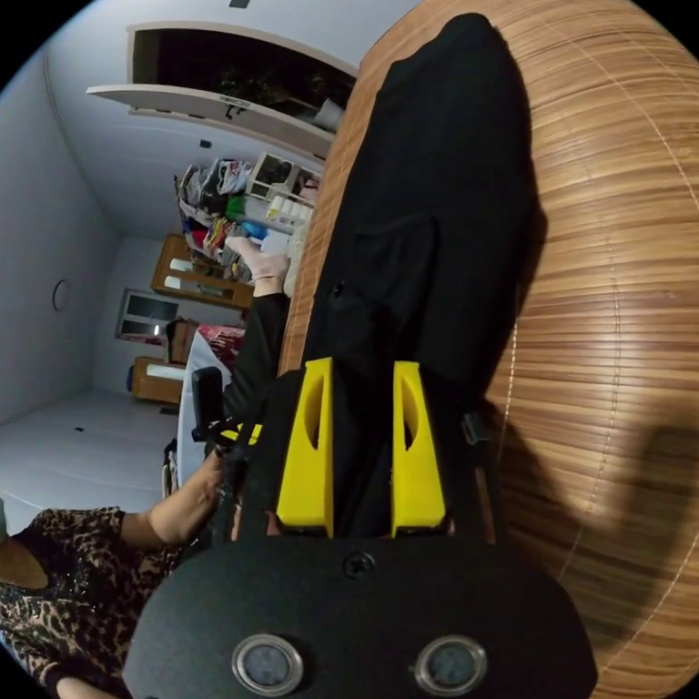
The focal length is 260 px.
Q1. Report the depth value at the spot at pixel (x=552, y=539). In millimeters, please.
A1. About 95mm

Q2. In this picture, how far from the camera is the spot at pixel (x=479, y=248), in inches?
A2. About 6in

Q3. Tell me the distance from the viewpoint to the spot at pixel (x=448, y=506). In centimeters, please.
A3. About 6cm

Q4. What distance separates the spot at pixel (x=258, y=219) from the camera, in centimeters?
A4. About 235cm

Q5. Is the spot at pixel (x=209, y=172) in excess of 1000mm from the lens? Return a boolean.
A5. True

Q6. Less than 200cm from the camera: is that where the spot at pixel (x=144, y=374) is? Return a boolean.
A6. False

